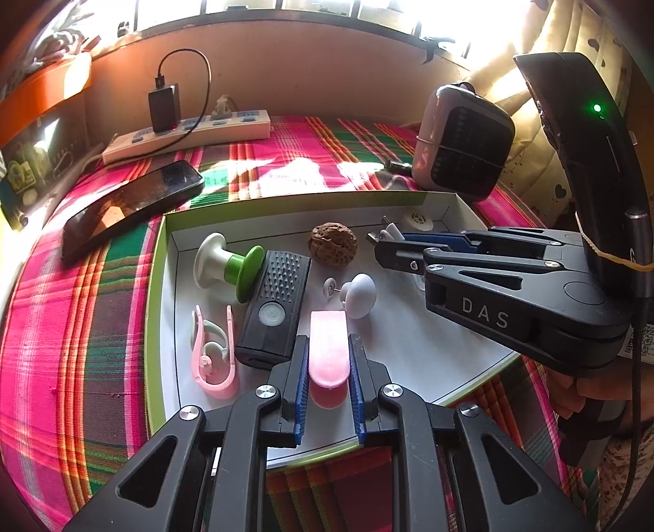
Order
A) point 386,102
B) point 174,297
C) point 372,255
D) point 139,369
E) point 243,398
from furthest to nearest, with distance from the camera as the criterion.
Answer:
point 386,102, point 372,255, point 174,297, point 139,369, point 243,398

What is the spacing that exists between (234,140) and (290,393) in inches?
12.80

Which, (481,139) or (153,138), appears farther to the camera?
(153,138)

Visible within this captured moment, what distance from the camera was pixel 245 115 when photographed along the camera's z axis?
0.30m

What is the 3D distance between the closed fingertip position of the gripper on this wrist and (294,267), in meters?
0.04

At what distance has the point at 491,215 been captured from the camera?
0.28 m

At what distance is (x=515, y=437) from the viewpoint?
0.11m

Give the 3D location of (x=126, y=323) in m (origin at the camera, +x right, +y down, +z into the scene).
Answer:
(-0.128, 0.029, 0.122)

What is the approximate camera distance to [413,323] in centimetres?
15.4

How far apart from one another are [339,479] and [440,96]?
1.043 feet

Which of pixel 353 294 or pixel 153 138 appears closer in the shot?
pixel 353 294

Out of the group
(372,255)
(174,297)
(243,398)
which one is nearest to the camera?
(243,398)

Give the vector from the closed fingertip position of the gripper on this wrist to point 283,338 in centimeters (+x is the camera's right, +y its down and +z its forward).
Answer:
(-2.0, -0.7, -1.8)

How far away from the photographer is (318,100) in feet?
1.32

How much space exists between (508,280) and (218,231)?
0.546ft

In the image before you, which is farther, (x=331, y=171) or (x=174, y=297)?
(x=331, y=171)

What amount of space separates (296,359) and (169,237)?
115 millimetres

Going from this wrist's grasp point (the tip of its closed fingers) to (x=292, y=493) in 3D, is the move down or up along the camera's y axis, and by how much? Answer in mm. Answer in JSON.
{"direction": "down", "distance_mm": 67}

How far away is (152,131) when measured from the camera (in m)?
0.25

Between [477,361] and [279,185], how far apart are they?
8.73 inches

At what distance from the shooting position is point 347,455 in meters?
0.10

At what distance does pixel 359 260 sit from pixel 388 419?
4.89 inches

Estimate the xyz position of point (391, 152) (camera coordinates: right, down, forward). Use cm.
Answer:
(9.8, -19.1, 33.9)

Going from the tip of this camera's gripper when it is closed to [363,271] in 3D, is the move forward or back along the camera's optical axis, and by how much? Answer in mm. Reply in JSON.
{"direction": "forward", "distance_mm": 43}

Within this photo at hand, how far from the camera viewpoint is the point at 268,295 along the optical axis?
0.12m

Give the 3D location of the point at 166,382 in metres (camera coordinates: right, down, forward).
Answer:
(-0.075, 0.049, 0.094)

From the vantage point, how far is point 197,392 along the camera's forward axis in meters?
0.11
